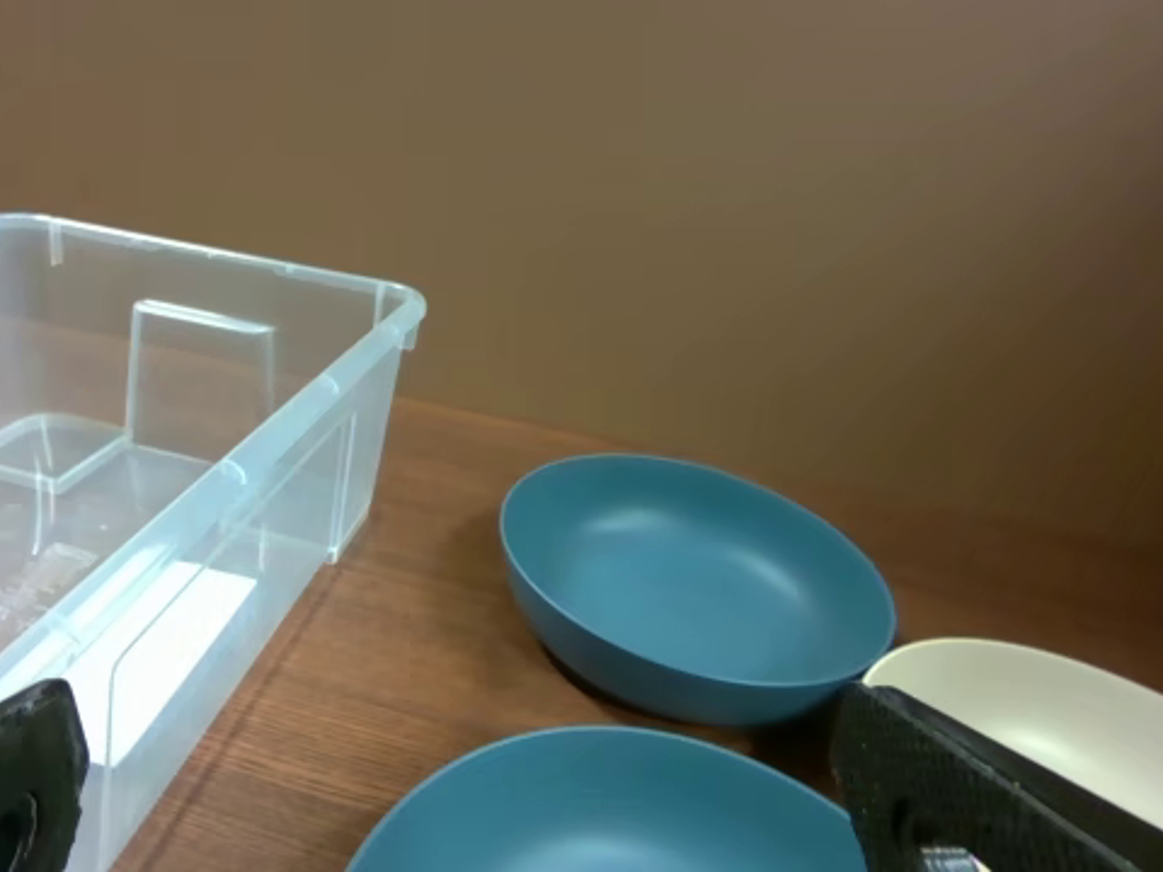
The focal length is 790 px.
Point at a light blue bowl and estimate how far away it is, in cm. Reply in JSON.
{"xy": [699, 594], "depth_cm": 45.2}
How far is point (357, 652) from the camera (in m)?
0.373
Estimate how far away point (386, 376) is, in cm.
38.7
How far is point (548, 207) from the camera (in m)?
0.566
